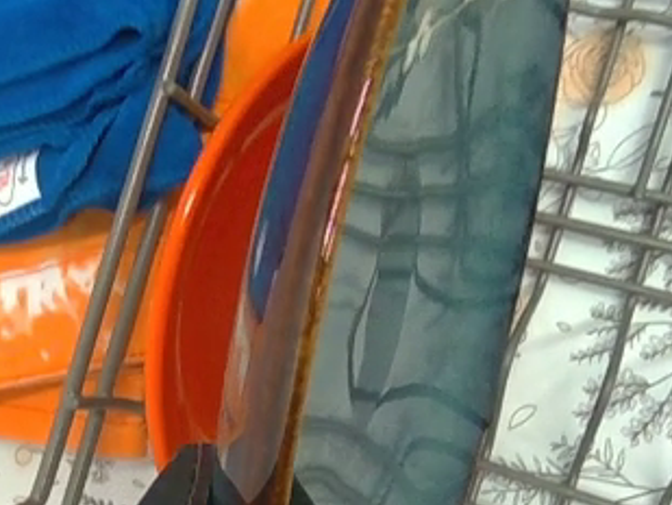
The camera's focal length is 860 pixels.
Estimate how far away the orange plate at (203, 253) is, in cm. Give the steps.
Actual span ≈ 8.8 cm
Edges: (159, 464), (248, 85)
Apparent span = √((248 − 159)² + (464 − 85)²) = 389 px
Depth = focal length × actual span / apparent span = 860 × 8.8 / 389 = 19.5 cm
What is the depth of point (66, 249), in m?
0.291
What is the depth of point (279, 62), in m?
0.190
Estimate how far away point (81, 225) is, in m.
0.288
